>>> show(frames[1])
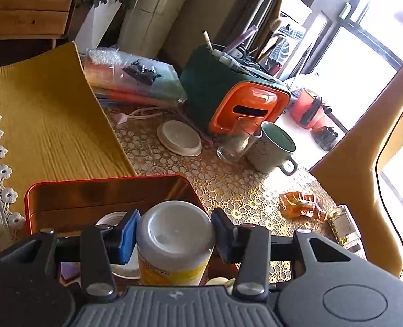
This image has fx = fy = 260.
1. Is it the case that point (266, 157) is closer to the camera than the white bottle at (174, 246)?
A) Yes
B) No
B
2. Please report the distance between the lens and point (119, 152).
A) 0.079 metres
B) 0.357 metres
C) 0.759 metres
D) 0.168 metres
B
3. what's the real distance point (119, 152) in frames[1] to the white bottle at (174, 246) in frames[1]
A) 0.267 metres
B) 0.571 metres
A
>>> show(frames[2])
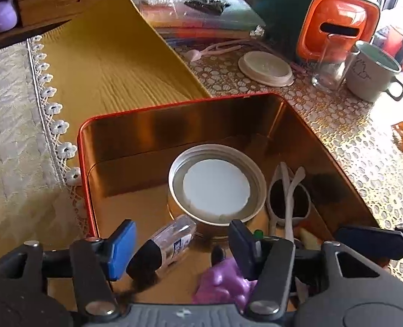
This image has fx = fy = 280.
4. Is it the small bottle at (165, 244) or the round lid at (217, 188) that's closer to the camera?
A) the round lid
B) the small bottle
B
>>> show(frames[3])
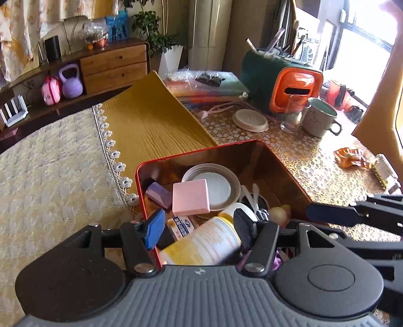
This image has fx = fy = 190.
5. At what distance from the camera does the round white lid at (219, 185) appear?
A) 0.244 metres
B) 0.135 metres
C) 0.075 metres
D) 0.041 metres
A
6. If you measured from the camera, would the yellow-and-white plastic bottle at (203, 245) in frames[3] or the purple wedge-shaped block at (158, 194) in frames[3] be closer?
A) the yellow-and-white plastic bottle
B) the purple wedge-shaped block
A
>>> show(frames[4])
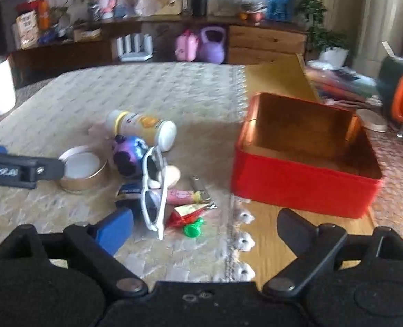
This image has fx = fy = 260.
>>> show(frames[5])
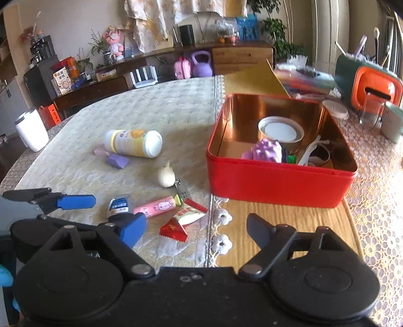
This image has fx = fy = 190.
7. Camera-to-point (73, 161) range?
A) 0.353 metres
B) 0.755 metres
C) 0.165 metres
A
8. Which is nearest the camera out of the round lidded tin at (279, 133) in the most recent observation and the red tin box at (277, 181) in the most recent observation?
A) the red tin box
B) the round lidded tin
A
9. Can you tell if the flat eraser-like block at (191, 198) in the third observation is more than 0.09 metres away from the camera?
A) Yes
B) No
A
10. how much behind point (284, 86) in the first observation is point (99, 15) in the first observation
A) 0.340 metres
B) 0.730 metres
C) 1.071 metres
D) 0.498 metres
B
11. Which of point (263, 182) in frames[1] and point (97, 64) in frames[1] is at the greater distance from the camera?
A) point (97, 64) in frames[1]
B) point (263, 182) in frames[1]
B
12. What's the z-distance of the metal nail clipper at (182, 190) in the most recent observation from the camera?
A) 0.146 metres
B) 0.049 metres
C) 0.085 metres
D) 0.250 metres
D
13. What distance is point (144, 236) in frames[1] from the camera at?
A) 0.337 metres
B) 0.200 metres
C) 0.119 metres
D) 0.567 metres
C
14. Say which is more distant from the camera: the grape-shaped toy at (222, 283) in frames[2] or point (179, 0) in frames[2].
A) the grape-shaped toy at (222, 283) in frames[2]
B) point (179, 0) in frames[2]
B
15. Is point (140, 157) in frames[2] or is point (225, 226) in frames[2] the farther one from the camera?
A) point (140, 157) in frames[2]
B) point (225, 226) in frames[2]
A
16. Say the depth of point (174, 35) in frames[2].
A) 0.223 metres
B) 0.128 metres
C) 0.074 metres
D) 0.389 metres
D
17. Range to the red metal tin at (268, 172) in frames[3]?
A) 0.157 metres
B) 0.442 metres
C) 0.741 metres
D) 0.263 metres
D
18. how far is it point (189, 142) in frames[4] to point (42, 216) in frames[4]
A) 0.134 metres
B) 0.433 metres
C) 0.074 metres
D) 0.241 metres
D
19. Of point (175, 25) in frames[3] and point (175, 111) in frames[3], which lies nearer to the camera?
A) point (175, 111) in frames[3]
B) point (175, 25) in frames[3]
A
